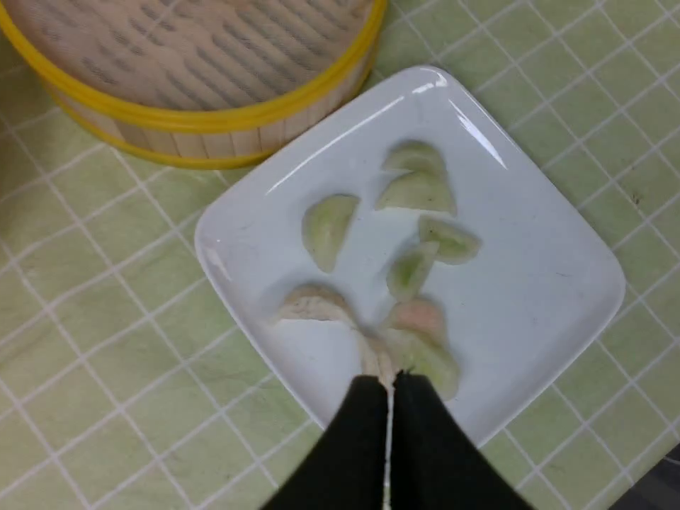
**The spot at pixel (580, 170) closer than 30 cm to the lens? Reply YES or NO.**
NO

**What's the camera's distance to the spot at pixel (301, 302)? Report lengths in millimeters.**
415

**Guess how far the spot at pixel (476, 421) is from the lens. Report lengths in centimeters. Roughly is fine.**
42

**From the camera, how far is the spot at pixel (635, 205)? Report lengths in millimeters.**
481

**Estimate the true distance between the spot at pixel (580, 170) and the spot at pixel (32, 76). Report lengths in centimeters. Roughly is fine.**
41

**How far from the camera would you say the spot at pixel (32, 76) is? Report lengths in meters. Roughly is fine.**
0.47

